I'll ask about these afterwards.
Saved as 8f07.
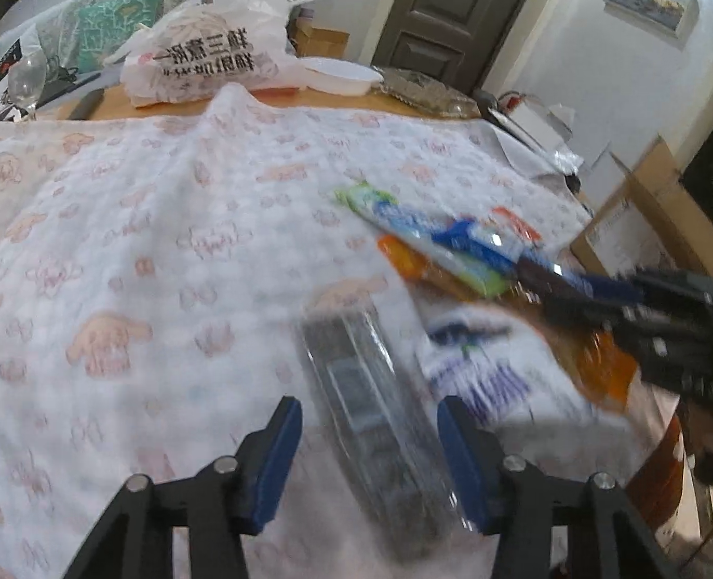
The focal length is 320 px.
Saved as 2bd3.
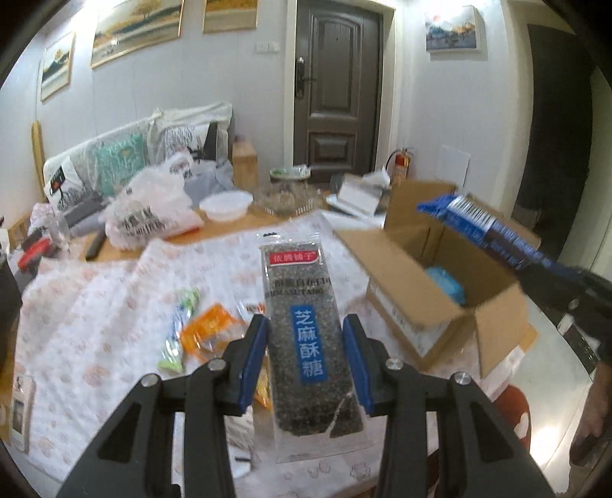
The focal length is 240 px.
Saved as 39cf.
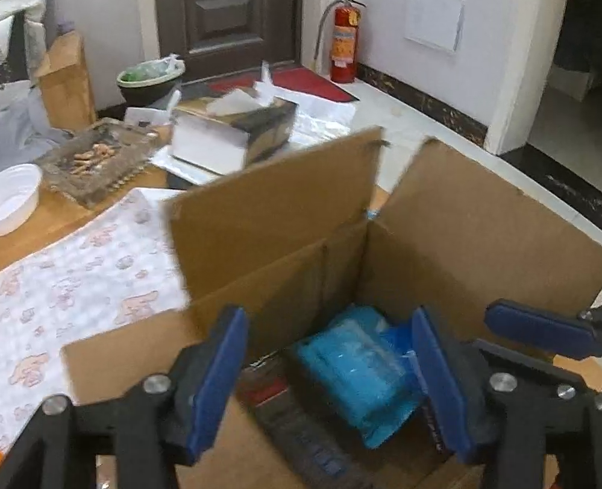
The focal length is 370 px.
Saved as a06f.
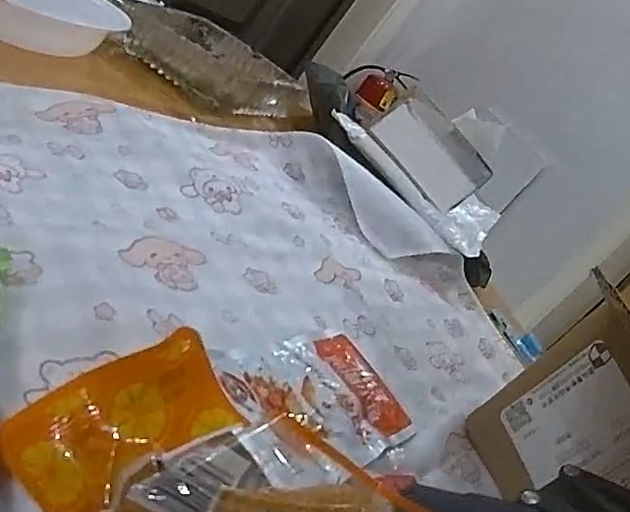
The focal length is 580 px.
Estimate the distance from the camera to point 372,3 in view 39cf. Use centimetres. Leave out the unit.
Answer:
164.2
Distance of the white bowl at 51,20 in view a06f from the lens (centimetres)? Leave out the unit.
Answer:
35.0
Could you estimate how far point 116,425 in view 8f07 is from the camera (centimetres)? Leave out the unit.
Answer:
9.9
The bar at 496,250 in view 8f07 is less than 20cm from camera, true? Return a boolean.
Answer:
True
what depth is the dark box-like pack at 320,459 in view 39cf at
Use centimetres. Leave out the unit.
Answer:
22.3
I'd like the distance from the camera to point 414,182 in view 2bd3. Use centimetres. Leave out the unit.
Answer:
26.6
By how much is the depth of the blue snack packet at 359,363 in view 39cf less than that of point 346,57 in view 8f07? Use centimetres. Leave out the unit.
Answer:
117.2
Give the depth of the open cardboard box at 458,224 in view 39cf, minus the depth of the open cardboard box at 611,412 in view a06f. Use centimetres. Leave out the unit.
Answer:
-5.3
